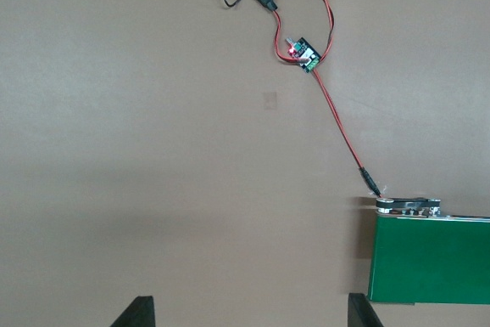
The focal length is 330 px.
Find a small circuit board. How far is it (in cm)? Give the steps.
Position in the image: (300, 48)
Edge pixels: (288, 38), (315, 66)
Size in pixels = sqrt((315 - 288)^2 + (66 - 38)^2) = 39 px
Physical size: about 6.5 cm
Depth = focal length * physical size / size in pixels = 330 * 6.5 / 39 = 55.0 cm
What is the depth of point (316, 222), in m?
0.60
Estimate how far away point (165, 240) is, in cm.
59.1
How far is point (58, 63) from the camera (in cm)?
53.5
